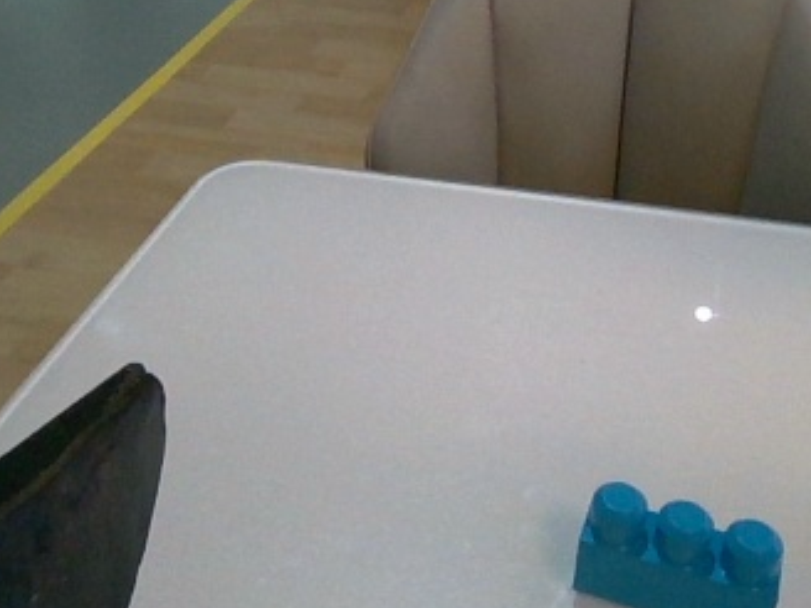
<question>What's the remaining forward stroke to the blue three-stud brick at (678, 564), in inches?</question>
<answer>9.1</answer>
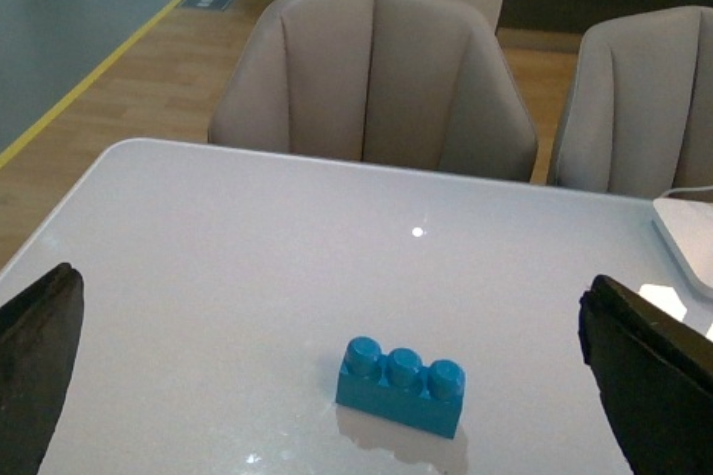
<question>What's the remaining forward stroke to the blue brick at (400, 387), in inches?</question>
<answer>9.1</answer>
